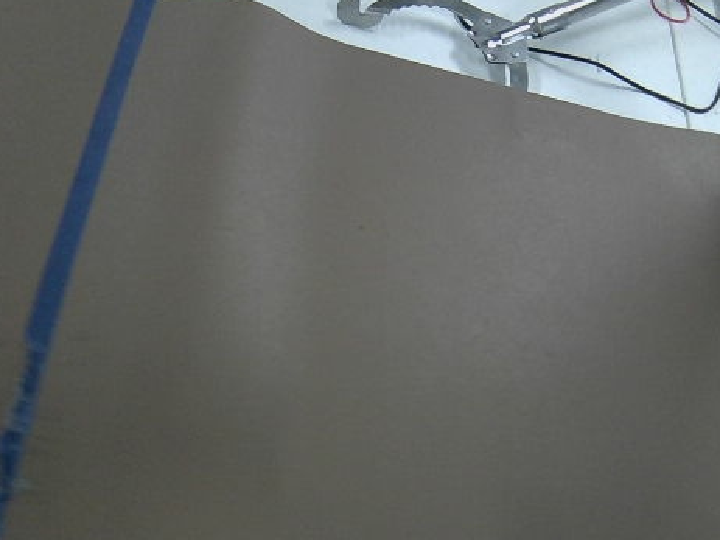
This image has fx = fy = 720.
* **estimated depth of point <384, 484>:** 282 mm
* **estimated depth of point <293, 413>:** 289 mm
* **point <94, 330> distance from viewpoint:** 289 mm
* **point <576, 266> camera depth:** 359 mm
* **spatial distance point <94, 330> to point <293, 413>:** 83 mm
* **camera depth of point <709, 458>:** 317 mm
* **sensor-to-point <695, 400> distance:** 332 mm
